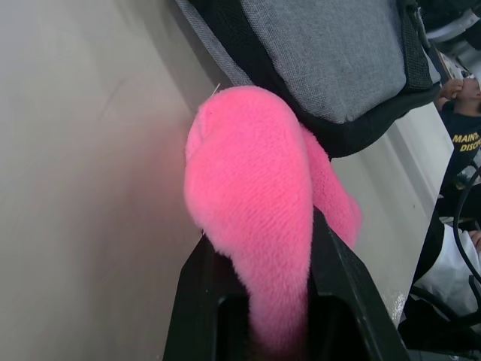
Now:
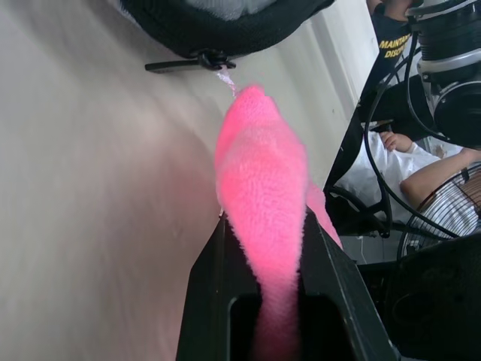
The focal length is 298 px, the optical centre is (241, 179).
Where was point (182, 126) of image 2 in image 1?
hidden
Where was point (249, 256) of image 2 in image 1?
moved
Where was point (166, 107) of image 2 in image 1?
hidden
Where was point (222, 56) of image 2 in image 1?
moved
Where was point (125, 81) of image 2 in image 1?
hidden
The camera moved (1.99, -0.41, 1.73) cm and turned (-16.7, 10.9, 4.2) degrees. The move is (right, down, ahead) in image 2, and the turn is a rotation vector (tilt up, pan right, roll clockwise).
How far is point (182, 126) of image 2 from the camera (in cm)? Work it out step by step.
Same point in image 1: hidden, so can't triangulate
Depth by eye ≈ 14.1 cm
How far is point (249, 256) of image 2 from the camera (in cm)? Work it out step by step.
Same point in image 1: it moved, so can't triangulate
Depth by eye ≈ 6.0 cm
